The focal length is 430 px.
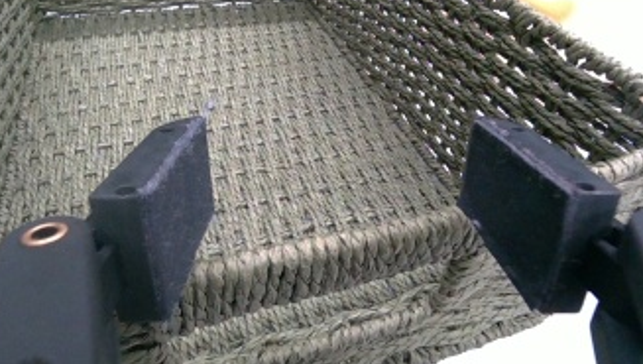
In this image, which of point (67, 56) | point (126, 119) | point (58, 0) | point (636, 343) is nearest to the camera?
point (636, 343)

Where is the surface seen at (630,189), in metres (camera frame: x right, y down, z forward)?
(0.096, 0.002, 0.133)

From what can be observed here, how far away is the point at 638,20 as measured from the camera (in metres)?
0.511

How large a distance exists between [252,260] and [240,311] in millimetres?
11

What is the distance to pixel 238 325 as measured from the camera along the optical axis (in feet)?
0.633

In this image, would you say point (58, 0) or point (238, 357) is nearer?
point (238, 357)

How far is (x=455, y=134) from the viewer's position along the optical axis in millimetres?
256

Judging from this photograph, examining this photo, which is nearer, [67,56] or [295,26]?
[67,56]

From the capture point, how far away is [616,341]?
70 mm

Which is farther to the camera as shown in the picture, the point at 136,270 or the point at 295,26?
the point at 295,26

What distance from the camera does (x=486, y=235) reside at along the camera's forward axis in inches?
3.96

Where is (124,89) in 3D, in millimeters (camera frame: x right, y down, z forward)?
(-146, -68, 312)

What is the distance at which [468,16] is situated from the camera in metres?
0.222

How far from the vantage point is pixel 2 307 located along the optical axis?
5.6 centimetres

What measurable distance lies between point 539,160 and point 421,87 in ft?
0.667

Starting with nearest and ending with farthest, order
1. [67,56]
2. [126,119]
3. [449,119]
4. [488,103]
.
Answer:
[488,103] → [449,119] → [126,119] → [67,56]

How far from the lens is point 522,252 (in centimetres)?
8.8

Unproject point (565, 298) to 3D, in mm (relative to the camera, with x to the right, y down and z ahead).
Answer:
(47, 22, 82)

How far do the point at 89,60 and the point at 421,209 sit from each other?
282 mm

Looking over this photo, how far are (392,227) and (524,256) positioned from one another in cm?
3.0

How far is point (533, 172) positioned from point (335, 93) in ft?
0.846

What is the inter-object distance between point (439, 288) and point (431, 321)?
0.070 feet

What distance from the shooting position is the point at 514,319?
0.197 m
